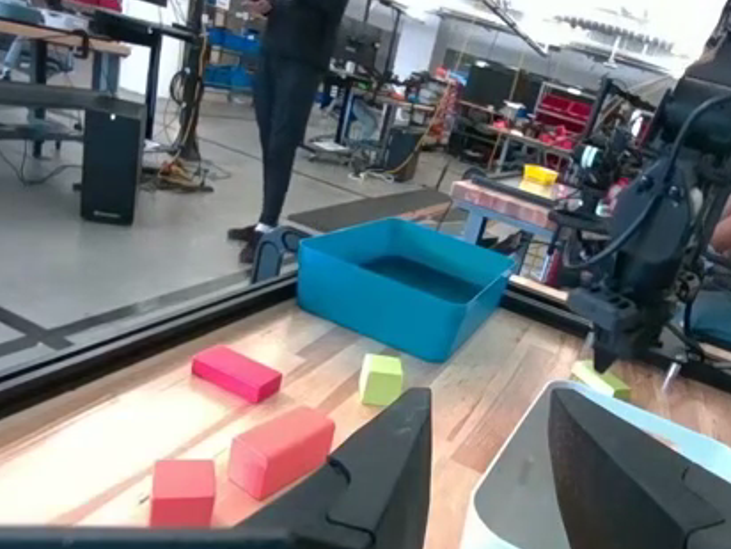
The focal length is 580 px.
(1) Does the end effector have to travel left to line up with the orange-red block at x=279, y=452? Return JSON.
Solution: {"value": true}
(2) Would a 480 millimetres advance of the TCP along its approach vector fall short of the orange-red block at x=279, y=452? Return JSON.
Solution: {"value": false}
